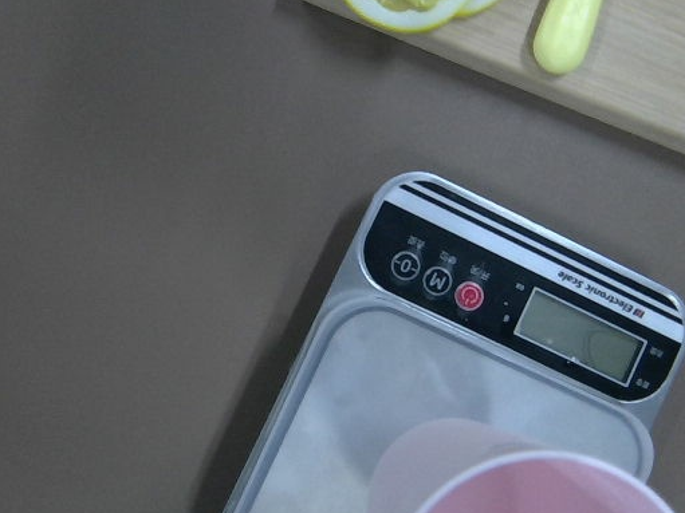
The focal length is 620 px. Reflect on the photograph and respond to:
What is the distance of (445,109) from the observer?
272 millimetres

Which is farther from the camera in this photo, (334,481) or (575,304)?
(575,304)

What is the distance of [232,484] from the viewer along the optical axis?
26.9cm

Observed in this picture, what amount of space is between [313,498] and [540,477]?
0.272 ft

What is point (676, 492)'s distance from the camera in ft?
0.947

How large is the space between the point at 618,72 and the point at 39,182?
0.246 metres

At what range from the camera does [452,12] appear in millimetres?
247

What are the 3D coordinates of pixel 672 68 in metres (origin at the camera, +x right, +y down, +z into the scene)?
(0.139, -0.079, 0.265)

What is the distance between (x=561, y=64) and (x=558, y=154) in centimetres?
4.1

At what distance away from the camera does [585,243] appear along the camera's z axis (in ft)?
0.920

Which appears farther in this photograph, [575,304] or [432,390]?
[575,304]

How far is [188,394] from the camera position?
26.6 centimetres

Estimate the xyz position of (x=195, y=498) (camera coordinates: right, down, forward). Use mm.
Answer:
(-63, 104, 267)

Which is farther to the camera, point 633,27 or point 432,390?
point 633,27

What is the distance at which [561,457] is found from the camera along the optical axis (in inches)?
6.93

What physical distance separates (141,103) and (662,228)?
236 mm

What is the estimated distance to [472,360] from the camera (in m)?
0.239

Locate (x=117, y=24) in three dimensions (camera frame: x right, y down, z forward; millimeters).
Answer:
(-94, -97, 258)

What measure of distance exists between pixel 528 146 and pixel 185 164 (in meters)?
0.149

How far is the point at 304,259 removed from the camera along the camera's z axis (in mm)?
268

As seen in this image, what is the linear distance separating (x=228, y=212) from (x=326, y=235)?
0.043 m
